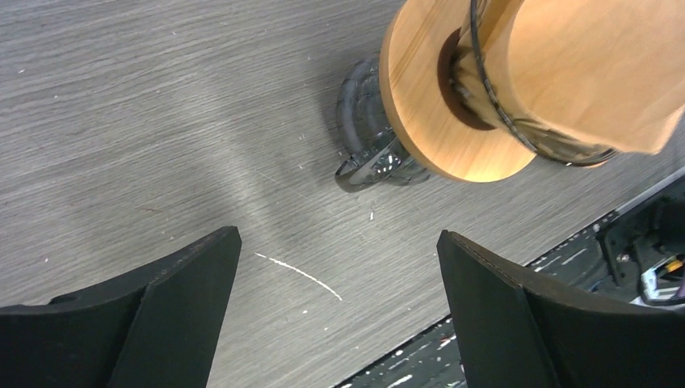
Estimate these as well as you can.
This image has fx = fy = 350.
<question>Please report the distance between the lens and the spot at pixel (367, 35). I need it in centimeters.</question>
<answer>It's 29.1 cm away.</answer>
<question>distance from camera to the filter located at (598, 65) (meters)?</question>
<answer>It's 0.124 m away.</answer>
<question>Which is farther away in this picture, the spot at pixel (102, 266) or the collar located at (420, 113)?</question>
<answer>The more distant is the spot at pixel (102, 266).</answer>
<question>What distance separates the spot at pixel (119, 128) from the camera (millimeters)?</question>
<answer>Its depth is about 230 mm.</answer>
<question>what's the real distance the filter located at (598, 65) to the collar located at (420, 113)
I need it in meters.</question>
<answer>Looks like 0.080 m.</answer>
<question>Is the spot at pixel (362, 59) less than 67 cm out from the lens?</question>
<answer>Yes.</answer>
